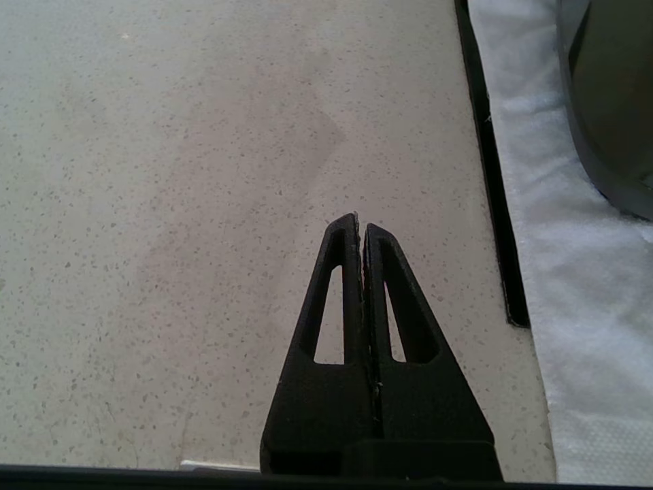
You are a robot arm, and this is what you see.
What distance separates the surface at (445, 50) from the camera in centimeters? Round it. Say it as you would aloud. forty-seven centimetres
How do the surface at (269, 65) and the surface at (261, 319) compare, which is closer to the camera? the surface at (261, 319)
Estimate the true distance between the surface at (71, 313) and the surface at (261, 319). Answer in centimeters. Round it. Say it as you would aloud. thirteen centimetres
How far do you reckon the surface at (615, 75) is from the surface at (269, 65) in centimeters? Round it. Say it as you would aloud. thirty centimetres
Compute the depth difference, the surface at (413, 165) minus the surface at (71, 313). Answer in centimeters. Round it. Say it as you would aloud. nine centimetres
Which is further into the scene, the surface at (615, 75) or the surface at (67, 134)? the surface at (67, 134)
